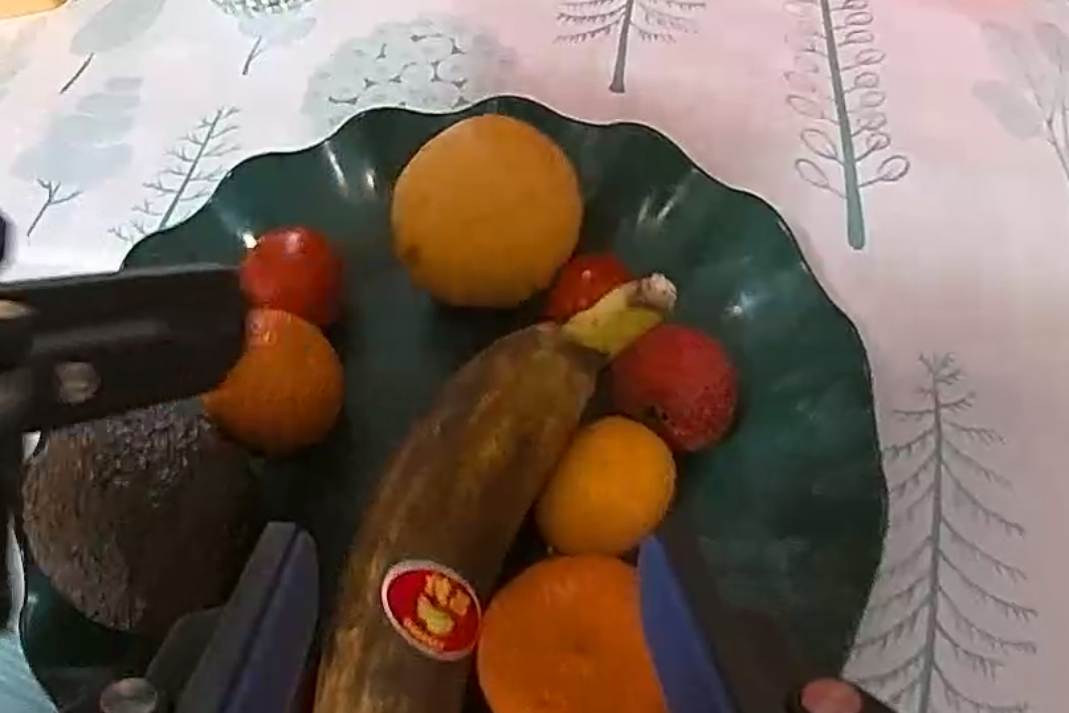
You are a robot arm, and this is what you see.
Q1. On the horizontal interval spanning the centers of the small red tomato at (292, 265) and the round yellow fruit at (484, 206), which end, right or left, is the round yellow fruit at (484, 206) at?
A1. right

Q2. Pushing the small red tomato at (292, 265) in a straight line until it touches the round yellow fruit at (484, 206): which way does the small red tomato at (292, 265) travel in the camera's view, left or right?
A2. right

